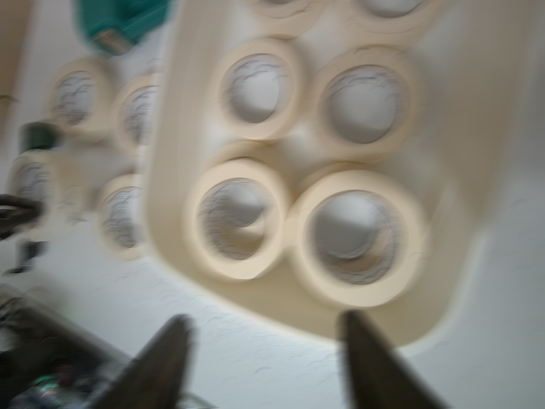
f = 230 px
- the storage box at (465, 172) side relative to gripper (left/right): right
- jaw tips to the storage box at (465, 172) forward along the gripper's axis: 136 mm
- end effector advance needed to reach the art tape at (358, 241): 166 mm
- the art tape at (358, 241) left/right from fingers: right by 117 mm
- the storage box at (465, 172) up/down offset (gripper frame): up by 11 mm
